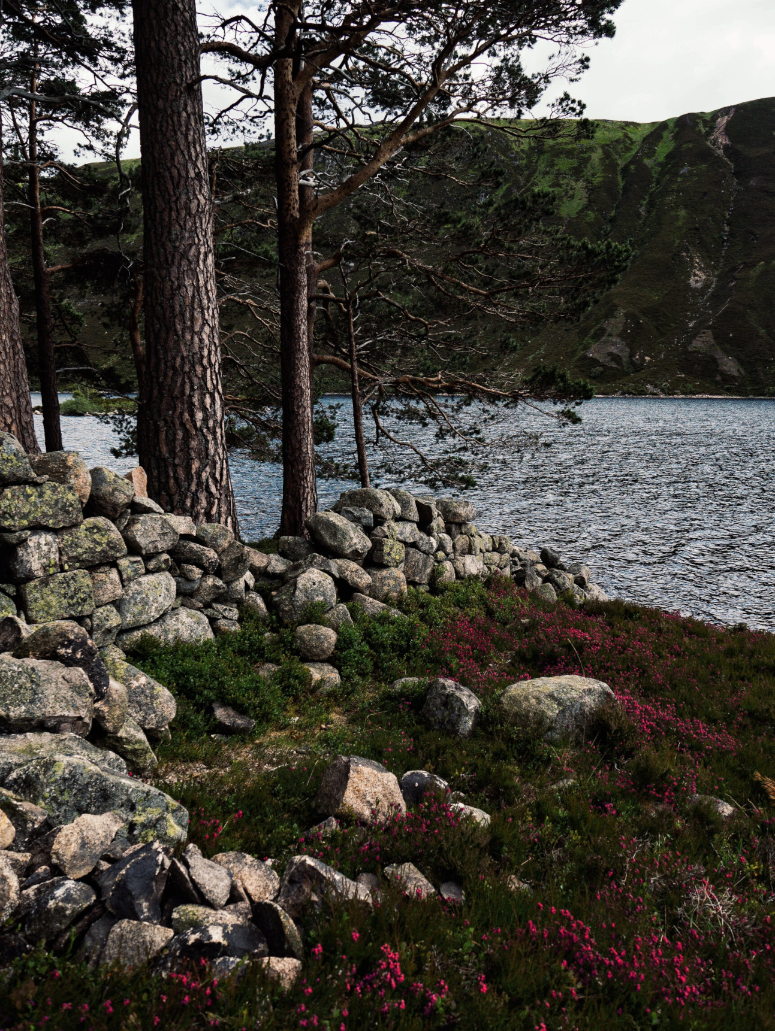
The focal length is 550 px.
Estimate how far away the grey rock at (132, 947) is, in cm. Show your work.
Edge pixels: (107, 936), (173, 936)
True size: about 33.2 cm
Size in pixels = 173 - 107 = 66 px
Depth = focal length * true size / size in pixels = 550 * 33.2 / 66 = 276.7 cm
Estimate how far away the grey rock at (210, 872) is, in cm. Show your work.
Edge pixels: (182, 857), (230, 894)
True size: about 36.2 cm
Size in pixels = sqrt((230 - 182)^2 + (894 - 857)^2) = 61 px
Depth = focal length * true size / size in pixels = 550 * 36.2 / 61 = 326.4 cm
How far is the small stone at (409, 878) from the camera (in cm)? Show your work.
Edge pixels: (391, 863), (426, 897)
True size: about 34.6 cm
Size in pixels = sqrt((426 - 391)^2 + (897 - 863)^2) = 49 px
Depth = focal length * true size / size in pixels = 550 * 34.6 / 49 = 388.4 cm
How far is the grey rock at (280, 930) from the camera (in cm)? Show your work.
Edge pixels: (268, 900), (297, 958)
True size: about 36.7 cm
Size in pixels = sqrt((297 - 268)^2 + (958 - 900)^2) = 65 px
Depth = focal length * true size / size in pixels = 550 * 36.7 / 65 = 310.5 cm
